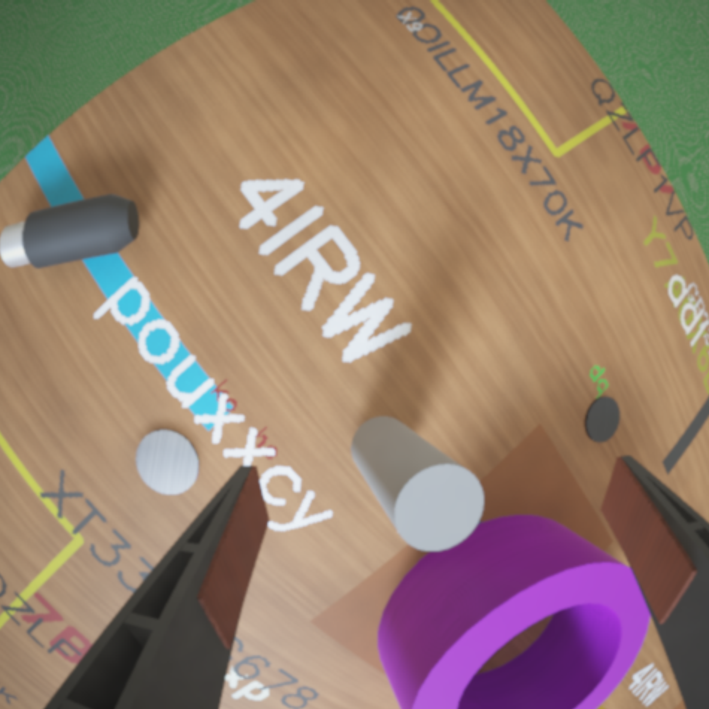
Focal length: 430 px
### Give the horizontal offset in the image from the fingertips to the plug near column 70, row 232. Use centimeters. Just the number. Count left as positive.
10.9

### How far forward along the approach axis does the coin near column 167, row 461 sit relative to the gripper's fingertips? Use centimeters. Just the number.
3.1

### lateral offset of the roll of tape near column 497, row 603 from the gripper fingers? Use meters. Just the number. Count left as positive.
-0.020

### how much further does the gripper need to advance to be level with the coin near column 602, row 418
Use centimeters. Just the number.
7.7

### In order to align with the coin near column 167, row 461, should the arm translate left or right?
left

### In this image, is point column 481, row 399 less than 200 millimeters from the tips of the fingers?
yes

